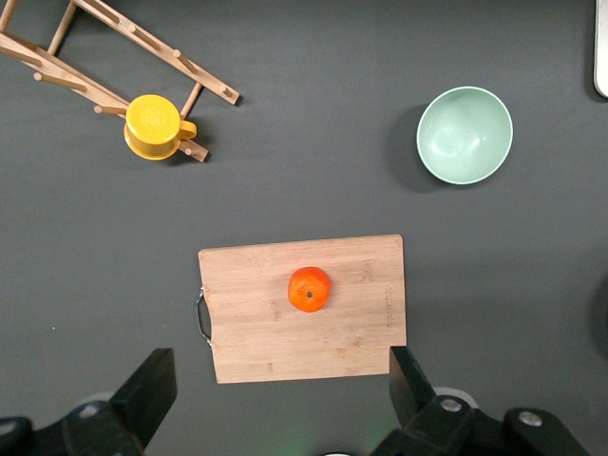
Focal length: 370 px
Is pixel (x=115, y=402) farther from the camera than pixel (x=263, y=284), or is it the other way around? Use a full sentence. In this photo, of pixel (x=115, y=402) and pixel (x=263, y=284), the more distant one is pixel (x=263, y=284).
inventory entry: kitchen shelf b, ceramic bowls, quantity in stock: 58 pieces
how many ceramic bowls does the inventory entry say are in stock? the entry lists 58 pieces in stock.
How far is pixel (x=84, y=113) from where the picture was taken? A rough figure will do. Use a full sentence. The distance between the camera and pixel (x=84, y=113) comes out to 578 mm.
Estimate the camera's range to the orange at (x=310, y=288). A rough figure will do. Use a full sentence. Measured from the camera, the orange at (x=310, y=288) is 548 mm away.
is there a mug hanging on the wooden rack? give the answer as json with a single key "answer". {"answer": "yes"}
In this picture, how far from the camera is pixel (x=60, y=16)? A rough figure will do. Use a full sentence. In this image, the depth of pixel (x=60, y=16) is roughly 553 mm.
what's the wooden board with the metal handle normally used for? it's normally used as a surface for chopping and preparing food.
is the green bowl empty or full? empty
